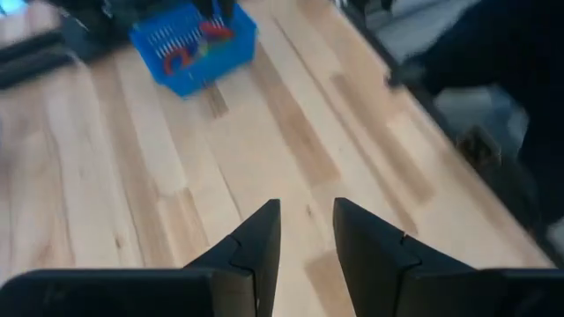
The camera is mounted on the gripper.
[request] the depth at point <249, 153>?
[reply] 37.7 cm.
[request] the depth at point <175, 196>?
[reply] 36.2 cm.
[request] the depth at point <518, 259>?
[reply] 30.2 cm.
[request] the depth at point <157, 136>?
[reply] 40.0 cm.
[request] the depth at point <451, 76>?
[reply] 40.0 cm.
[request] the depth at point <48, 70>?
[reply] 46.2 cm.
